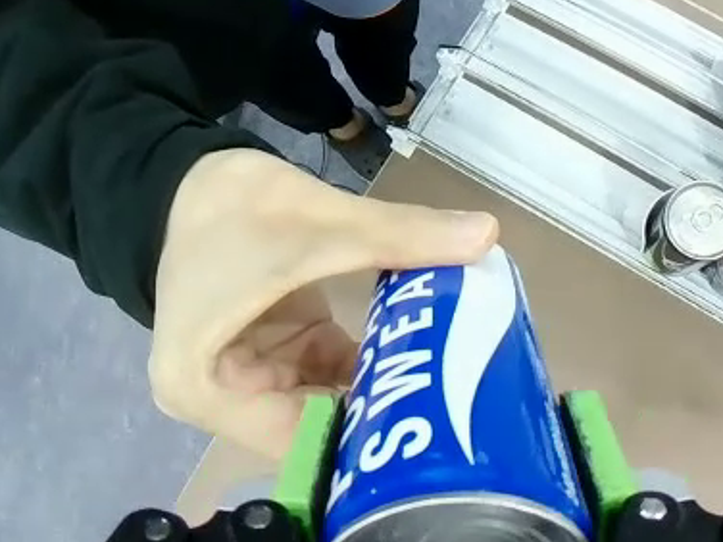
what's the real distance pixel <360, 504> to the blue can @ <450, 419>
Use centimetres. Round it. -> 2 cm
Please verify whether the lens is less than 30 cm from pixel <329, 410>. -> yes
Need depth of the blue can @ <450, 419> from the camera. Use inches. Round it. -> 5 in
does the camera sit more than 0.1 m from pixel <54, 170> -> yes
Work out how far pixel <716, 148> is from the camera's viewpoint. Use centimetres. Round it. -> 50 cm
